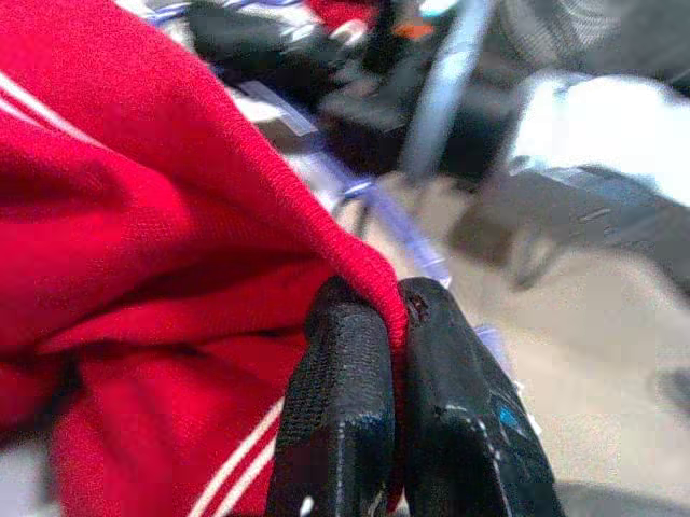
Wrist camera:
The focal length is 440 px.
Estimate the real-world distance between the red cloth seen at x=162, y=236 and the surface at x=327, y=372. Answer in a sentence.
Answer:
The vector from the red cloth seen at x=162, y=236 to the surface at x=327, y=372 has a length of 60 mm.
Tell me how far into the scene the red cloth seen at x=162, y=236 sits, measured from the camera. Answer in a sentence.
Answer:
From where the picture was taken, the red cloth seen at x=162, y=236 is about 102 mm away.
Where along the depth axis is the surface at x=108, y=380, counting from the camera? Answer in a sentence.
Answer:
Relative to the camera, the surface at x=108, y=380 sits at a depth of 144 mm.
